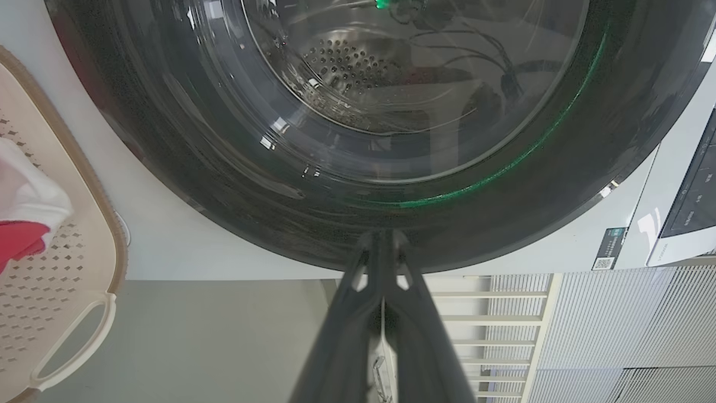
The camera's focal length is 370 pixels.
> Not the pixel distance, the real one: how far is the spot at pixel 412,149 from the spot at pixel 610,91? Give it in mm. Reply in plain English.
The straight-line distance between the spot at pixel 412,149 and the spot at pixel 610,91 is 189 millimetres.
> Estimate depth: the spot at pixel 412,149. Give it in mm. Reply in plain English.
The camera is separated from the spot at pixel 412,149 by 402 millimetres.
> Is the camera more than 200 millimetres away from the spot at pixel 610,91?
yes
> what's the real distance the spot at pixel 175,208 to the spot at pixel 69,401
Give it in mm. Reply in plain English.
Straight-line distance, the spot at pixel 175,208 to the spot at pixel 69,401: 366 millimetres.
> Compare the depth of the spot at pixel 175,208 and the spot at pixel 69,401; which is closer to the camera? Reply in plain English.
Of the spot at pixel 175,208 and the spot at pixel 69,401, nearest the camera position is the spot at pixel 175,208.
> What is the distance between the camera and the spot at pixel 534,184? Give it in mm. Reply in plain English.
The spot at pixel 534,184 has a depth from the camera of 358 millimetres.
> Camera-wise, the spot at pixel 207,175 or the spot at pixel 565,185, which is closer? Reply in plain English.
Between the spot at pixel 207,175 and the spot at pixel 565,185, the one closer to the camera is the spot at pixel 565,185.
